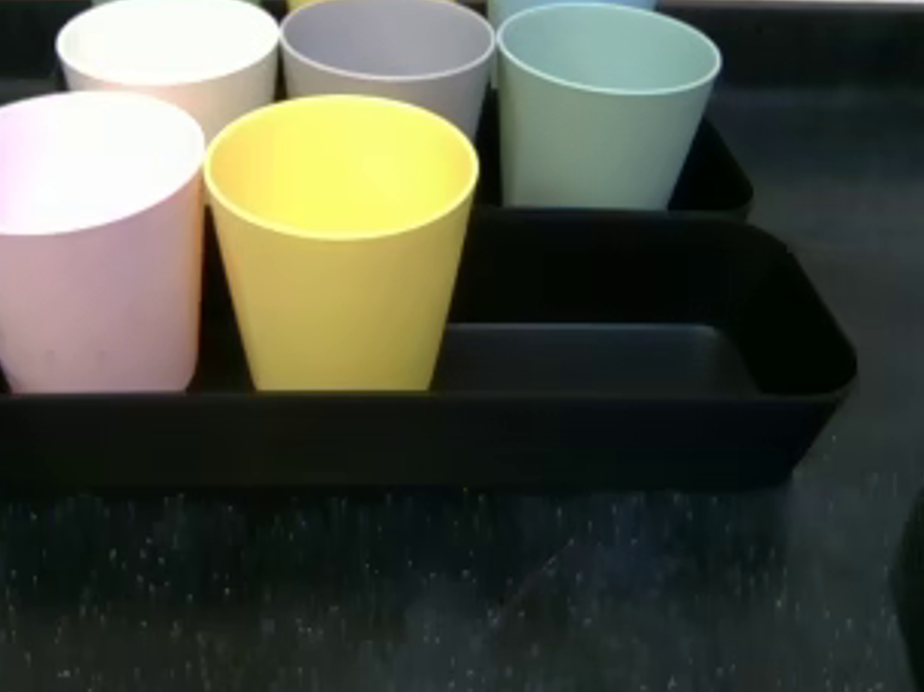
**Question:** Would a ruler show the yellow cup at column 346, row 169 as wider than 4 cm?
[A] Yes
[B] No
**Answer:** [A]

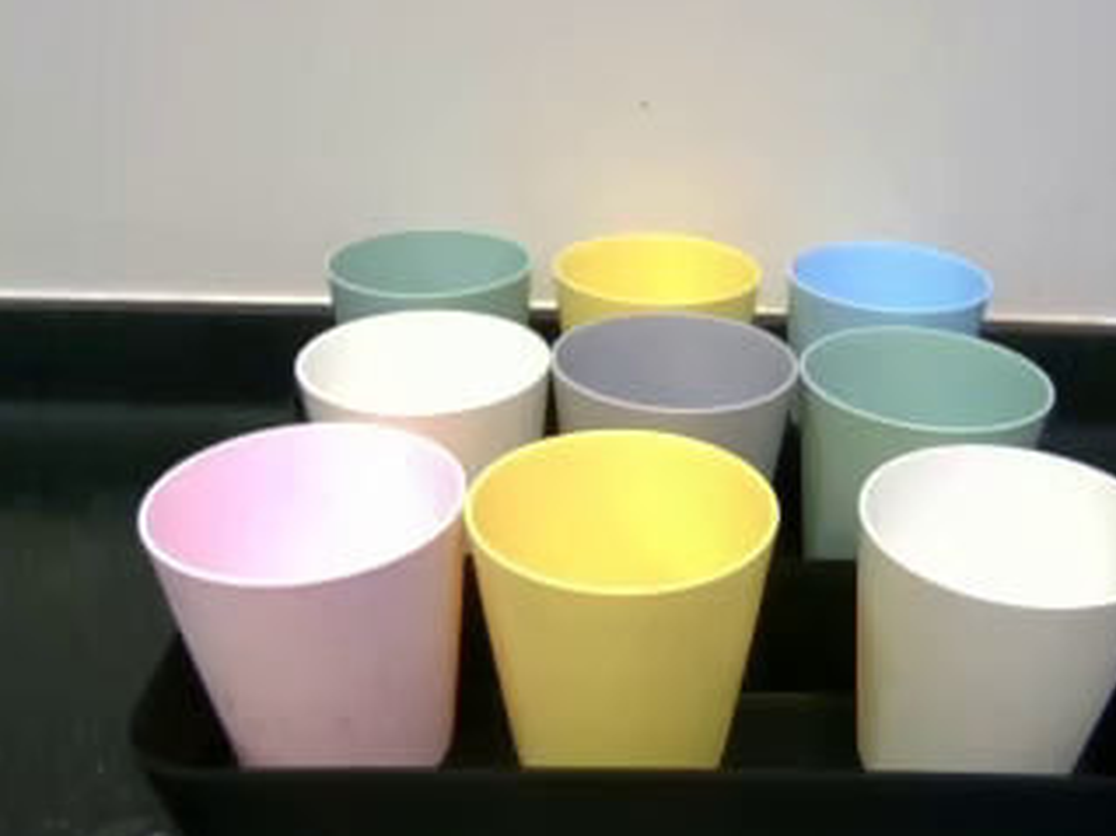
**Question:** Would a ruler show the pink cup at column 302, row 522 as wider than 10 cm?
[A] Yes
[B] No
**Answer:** [B]

